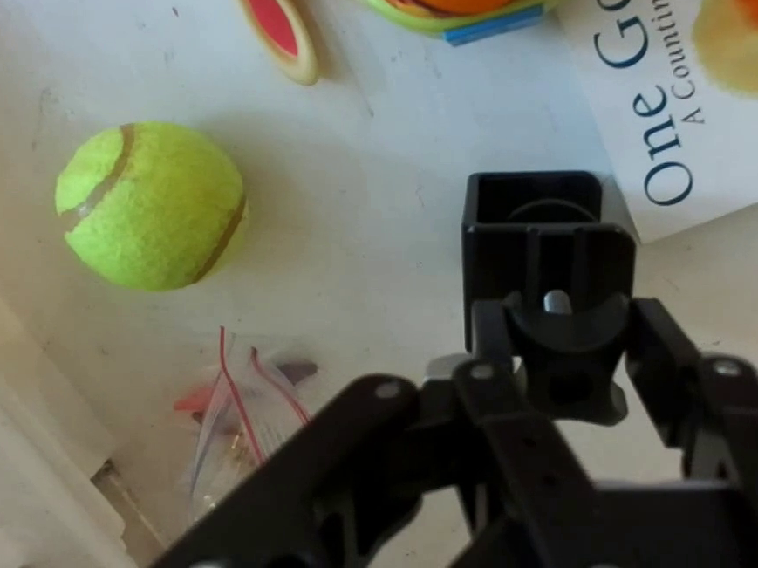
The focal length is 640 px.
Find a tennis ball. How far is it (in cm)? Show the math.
Position in the image: (150, 195)
Edges: (134, 123), (167, 288)
Span in pixels = √((167 − 134)² + (288 − 123)²) = 168 px
Actual span ≈ 5.7 cm
Distance = focal length × actual span / span in pixels = 640 × 5.7 / 168 = 21.7 cm
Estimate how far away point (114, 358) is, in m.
0.296
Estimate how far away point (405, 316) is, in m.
0.282
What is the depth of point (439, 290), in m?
0.277
